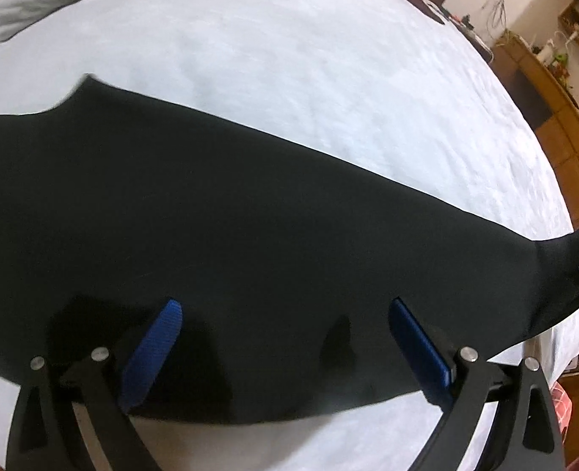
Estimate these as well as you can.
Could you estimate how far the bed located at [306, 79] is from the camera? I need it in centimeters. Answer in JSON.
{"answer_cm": 24.4}
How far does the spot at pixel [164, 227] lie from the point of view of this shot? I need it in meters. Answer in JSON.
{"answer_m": 0.127}
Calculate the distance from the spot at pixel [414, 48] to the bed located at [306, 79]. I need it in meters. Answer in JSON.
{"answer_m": 0.382}
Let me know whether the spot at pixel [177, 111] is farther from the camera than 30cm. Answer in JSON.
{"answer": false}
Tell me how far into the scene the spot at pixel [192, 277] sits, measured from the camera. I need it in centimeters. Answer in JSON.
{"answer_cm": 12.5}
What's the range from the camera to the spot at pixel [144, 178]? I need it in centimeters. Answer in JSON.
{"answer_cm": 13.2}
